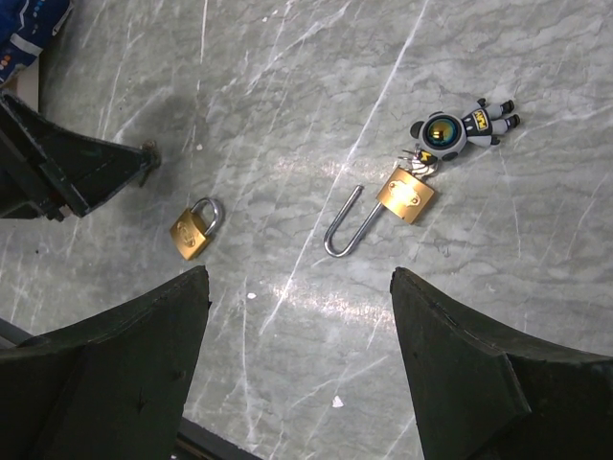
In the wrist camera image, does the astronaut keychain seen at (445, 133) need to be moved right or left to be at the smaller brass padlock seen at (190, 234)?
left
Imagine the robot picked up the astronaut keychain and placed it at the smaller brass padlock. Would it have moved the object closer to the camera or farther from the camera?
farther
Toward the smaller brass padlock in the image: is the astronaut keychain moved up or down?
down
